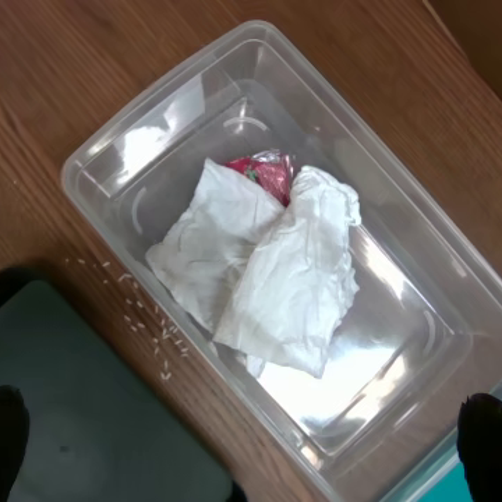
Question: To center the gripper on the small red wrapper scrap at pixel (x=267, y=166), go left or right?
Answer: right

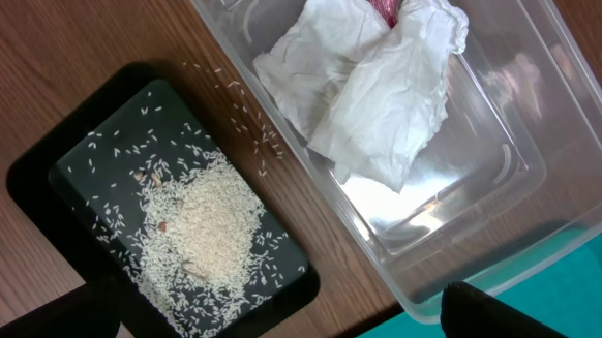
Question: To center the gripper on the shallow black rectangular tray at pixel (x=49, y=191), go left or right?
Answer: left

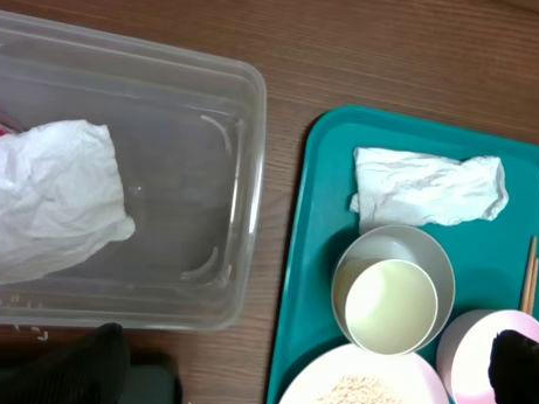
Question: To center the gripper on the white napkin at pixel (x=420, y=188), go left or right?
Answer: right

